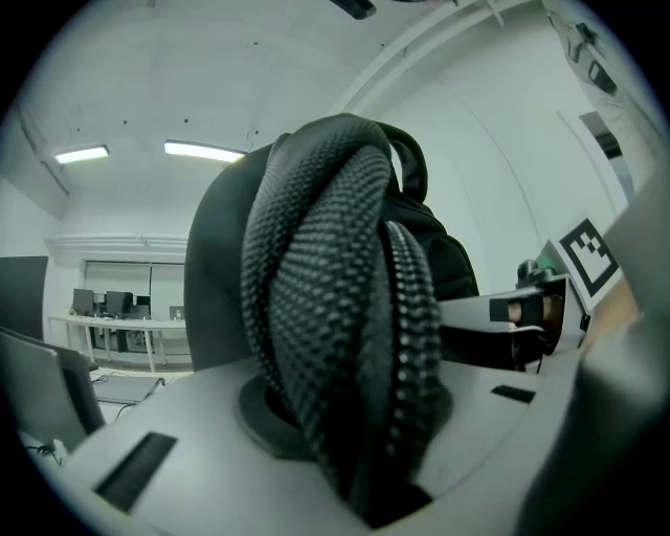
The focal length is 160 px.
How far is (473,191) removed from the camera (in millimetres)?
717

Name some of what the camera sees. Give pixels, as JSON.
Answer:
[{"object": "thick mesh shoulder strap", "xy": [335, 314]}]

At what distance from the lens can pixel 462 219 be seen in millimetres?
791

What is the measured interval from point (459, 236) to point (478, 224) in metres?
0.137

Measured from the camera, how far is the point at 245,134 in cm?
161.2

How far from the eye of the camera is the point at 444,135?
80.5 centimetres

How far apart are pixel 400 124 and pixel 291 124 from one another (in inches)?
56.29

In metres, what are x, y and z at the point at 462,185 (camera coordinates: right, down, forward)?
(0.779, -0.503, 0.769)

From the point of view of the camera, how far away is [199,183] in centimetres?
197.1

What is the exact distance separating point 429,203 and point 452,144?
0.462 meters

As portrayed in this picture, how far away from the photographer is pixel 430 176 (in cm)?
94.0

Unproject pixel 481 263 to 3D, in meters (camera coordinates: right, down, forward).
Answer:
(0.810, -0.018, 0.708)

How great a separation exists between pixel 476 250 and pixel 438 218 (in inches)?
12.84

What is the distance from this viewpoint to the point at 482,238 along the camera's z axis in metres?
0.701

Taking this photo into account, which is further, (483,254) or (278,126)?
(278,126)

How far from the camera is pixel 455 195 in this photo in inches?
31.90
